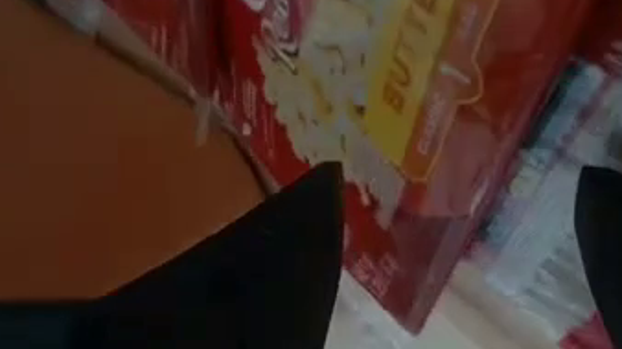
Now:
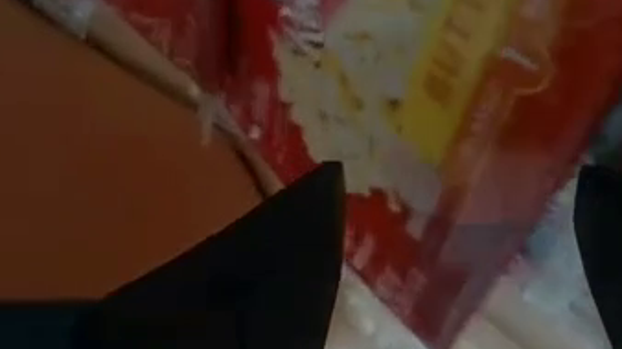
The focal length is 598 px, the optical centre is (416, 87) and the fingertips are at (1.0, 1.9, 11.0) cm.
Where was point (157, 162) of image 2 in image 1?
[160, 152]
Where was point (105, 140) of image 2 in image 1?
[113, 132]
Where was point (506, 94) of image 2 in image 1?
[449, 104]
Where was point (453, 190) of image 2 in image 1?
[413, 185]
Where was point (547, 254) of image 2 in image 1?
[502, 243]
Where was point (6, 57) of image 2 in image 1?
[22, 56]
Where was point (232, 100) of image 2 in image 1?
[226, 98]
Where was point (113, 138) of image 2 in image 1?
[120, 130]
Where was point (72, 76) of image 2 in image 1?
[82, 72]
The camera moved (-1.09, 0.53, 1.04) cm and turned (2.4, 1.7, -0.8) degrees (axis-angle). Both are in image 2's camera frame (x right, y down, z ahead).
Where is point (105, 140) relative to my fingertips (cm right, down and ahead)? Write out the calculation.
Match in image 1: (113, 132)
Lens distortion: small
Without the rotation = (113, 132) rotated by (-2.4, -1.7, 0.8) degrees = (88, 154)
Disparity in x = 88 - 105 = -17 px
Pixels from centre = 88 - 416 = -328 px
Depth = (focal length · move right - pixels from centre · move ahead) / disparity = (598 · (-1.09) - (-328) · 1.04) / (-17) = (-651.82 - (-341.12)) / (-17) = -310.7 / (-17) = 18.3 cm
Right of the camera = (x - centre x) · depth / focal length = (105 - 416) · 18.3 / 598 = -9.5 cm
Down from the camera = (y - centre y) · depth / focal length = (140 - 87) · 18.3 / 598 = 1.6 cm
Offset = (right, down, depth) - fingertips = (-9.5, 1.6, 18.3) - (1.0, 1.9, 11.0) = (-10.5, -0.3, 7.3) cm
Between the fingers? no
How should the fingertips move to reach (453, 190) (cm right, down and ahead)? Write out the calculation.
Match in image 1: (413, 185)
Lens distortion: small
Without the rotation = (413, 185) rotated by (-2.4, -1.7, 0.8) degrees = (394, 211)
Disparity in x = 394 - 453 = -59 px
Pixels from centre = 394 - 416 = -22 px
Depth = (focal length · move right - pixels from centre · move ahead) / disparity = (598 · (-1.09) - (-22) · 1.04) / (-59) = (-651.82 - (-22.88)) / (-59) = -628.94 / (-59) = 10.7 cm
Right of the camera = (x - centre x) · depth / focal length = (453 - 416) · 10.7 / 598 = 0.7 cm
Down from the camera = (y - centre y) · depth / focal length = (190 - 87) · 10.7 / 598 = 1.8 cm
Offset = (right, down, depth) - fingertips = (0.7, 1.8, 10.7) - (1.0, 1.9, 11.0) = (-0.3, -0.1, -0.3) cm
Between the fingers? yes
